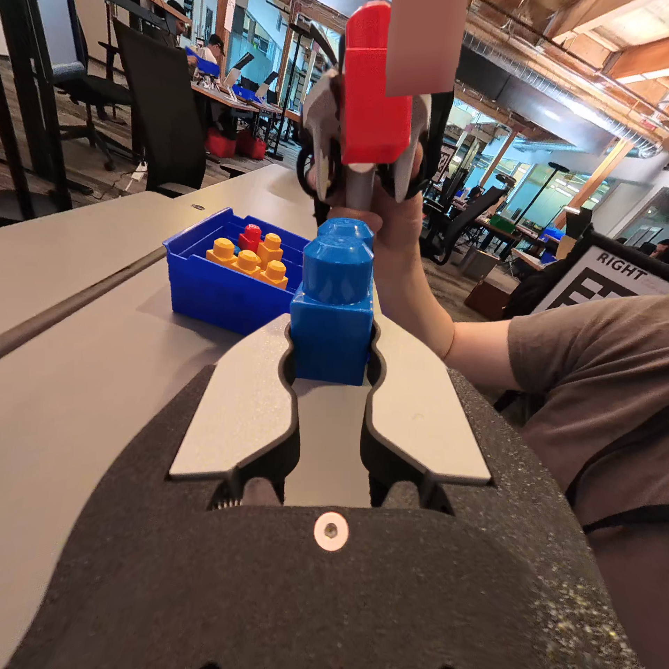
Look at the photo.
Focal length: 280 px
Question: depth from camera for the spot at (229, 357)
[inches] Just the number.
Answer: 3.8

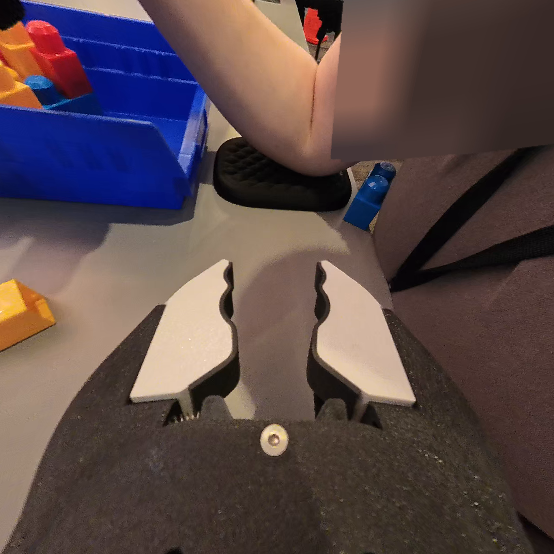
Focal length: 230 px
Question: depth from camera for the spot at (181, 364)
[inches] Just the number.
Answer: 2.7

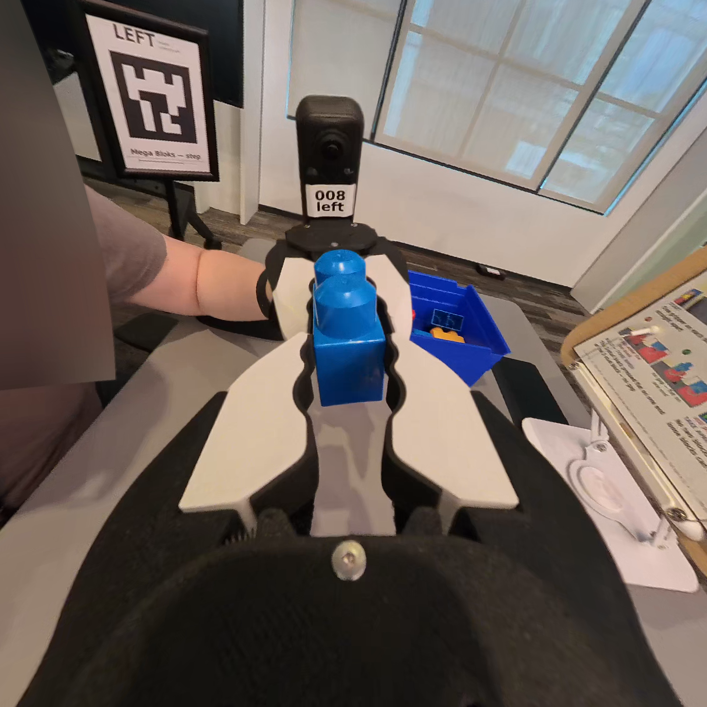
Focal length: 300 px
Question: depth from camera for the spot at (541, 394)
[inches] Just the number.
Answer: 22.6

